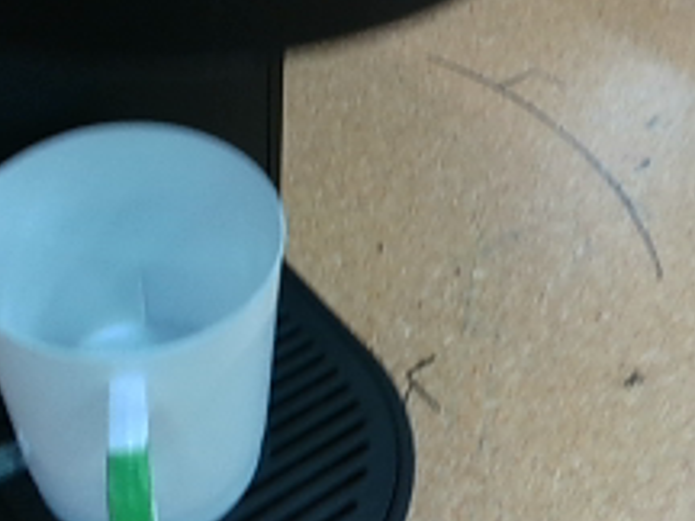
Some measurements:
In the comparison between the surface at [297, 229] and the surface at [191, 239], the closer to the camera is the surface at [191, 239].
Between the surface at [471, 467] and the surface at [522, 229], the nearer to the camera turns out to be the surface at [471, 467].
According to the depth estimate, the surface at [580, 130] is 439 mm from the camera.
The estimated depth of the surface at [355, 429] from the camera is 286 mm.
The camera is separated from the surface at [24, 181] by 234 mm.
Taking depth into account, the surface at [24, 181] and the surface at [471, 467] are 166 mm apart.
